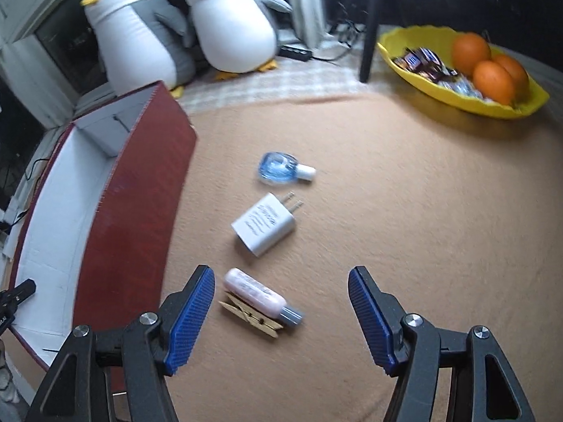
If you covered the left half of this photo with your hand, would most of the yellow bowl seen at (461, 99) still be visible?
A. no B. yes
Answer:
B
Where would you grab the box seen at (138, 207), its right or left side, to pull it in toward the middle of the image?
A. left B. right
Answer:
B
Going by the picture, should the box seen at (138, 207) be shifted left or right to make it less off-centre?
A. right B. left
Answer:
A
